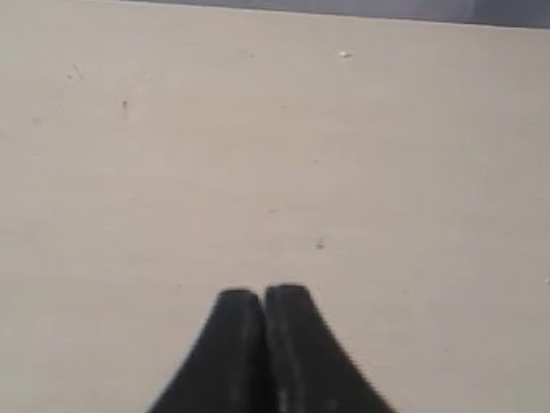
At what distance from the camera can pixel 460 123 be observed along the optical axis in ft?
1.82

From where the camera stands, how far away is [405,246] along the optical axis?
439 millimetres

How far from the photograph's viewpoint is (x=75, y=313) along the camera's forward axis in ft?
1.23

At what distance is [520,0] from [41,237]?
1.949ft

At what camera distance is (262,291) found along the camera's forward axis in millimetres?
397

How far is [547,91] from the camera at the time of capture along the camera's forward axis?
1.986ft

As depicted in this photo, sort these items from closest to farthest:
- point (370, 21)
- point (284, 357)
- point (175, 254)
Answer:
1. point (284, 357)
2. point (175, 254)
3. point (370, 21)

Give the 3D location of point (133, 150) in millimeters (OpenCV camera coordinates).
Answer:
(-88, -35, 491)

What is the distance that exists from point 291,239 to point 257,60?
21.8 centimetres

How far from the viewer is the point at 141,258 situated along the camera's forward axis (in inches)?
16.18

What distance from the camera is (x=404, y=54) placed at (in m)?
0.64

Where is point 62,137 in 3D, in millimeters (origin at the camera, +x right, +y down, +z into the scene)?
(-134, -43, 496)

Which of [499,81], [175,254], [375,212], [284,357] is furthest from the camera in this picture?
[499,81]

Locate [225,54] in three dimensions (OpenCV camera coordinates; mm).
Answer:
(-39, -119, 612)

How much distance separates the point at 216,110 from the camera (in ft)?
1.77

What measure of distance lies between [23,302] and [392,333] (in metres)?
0.17

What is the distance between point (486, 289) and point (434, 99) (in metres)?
0.20

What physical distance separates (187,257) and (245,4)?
0.47 meters

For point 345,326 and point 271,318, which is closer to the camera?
point 271,318

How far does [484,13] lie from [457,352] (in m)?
0.54

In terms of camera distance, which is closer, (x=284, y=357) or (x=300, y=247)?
(x=284, y=357)

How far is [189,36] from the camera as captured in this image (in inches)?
24.86
